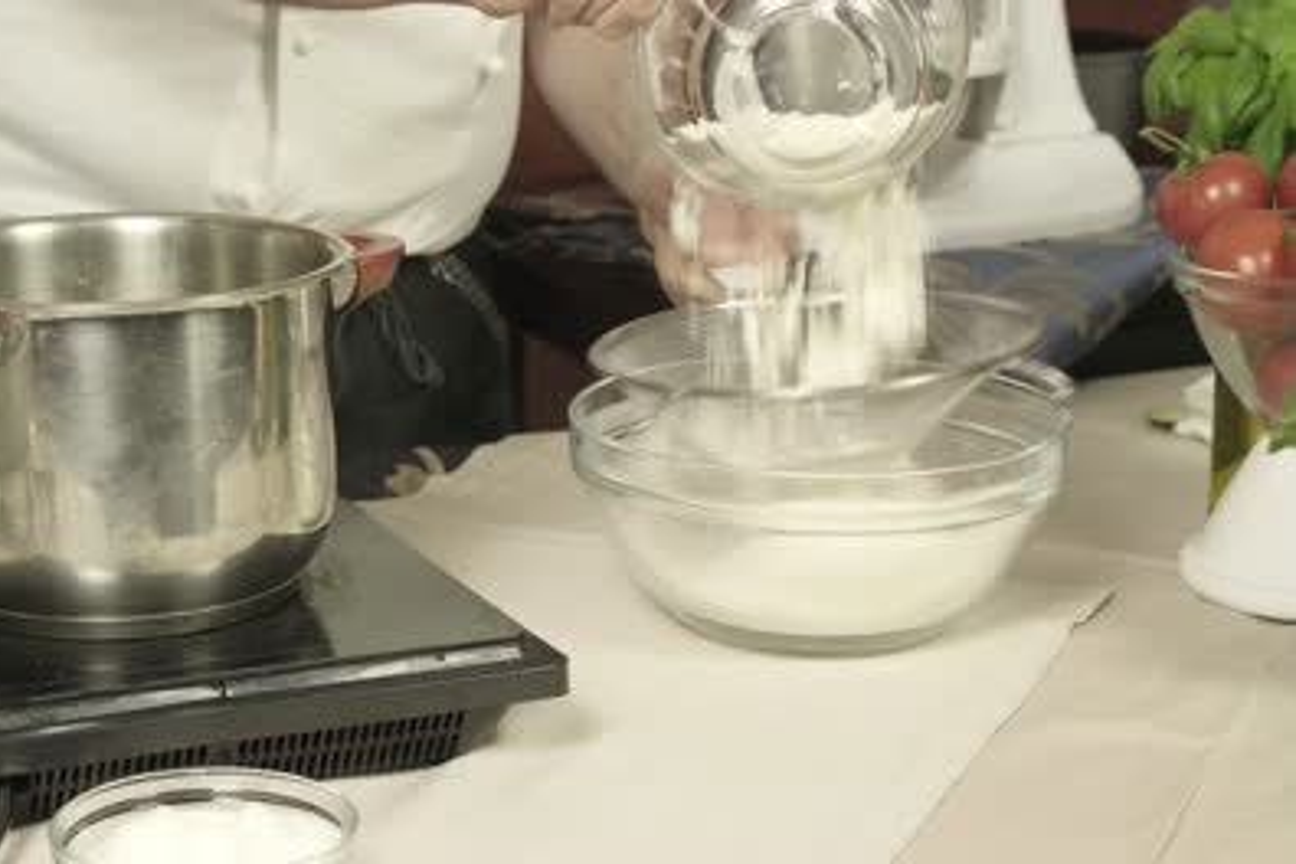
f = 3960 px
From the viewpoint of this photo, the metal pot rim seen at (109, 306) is 179 centimetres away.
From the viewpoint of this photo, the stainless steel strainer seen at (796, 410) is 197 centimetres away.
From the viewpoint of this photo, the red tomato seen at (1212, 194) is 208 centimetres away.
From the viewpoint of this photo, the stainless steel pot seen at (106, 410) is 180 centimetres away.
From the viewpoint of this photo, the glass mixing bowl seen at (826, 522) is 195 centimetres away.
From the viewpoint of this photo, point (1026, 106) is 272 centimetres away.
